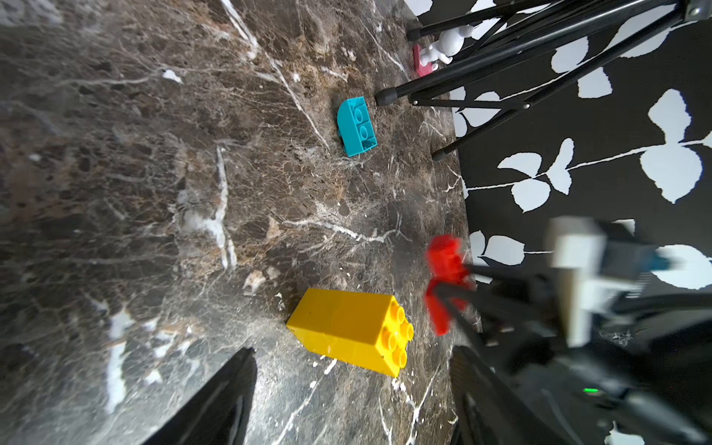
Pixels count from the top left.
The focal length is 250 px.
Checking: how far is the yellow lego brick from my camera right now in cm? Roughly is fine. approximately 15 cm
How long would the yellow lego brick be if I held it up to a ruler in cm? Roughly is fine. approximately 8 cm
